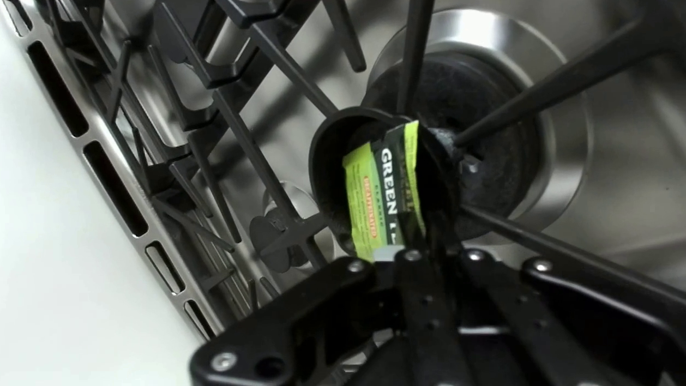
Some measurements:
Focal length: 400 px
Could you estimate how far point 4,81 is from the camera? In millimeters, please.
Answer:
Estimated at 529 mm.
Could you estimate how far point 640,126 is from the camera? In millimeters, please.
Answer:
Estimated at 199 mm.
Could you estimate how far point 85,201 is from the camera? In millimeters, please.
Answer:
Estimated at 537 mm.
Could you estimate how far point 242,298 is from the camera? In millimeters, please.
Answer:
Estimated at 491 mm.
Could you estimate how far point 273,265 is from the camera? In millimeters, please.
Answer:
Estimated at 425 mm.
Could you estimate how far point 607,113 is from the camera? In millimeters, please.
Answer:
Estimated at 206 mm.
